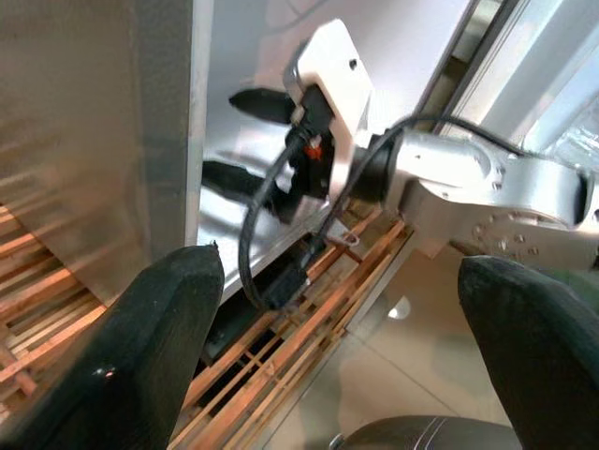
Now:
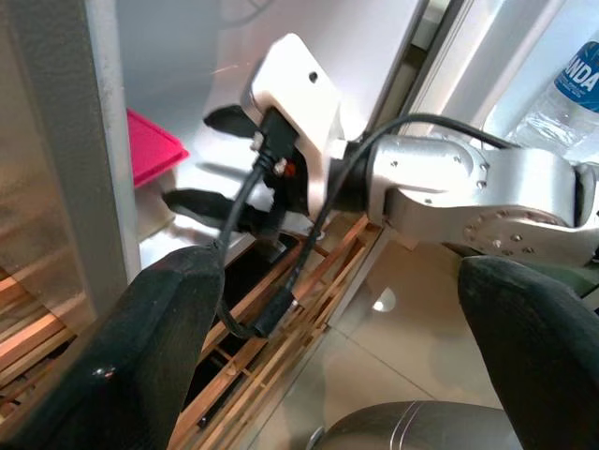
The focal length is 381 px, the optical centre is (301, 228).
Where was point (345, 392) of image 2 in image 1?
[361, 397]
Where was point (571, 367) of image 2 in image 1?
on the gripper
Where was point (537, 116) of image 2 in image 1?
[579, 131]
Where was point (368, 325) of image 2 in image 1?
[383, 331]
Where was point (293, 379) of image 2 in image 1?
[309, 381]
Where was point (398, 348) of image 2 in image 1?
[414, 356]
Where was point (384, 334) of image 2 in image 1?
[401, 341]
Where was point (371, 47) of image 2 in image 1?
[412, 57]
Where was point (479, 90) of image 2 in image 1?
[521, 104]
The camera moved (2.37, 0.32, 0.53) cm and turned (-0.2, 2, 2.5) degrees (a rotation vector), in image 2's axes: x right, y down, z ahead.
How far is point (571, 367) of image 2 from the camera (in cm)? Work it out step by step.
In image 1: it moves with the camera, so can't triangulate
Estimated depth ≈ 6.3 cm
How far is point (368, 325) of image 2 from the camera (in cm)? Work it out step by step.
In image 1: (383, 331)
Lens distortion: small
Corrected for the turn = (383, 331) rotated by (0.2, -2, -2.5) degrees = (373, 325)
Shift in x = 373 - 368 = 5 px, too small to triangulate
Estimated depth ≈ 106.4 cm
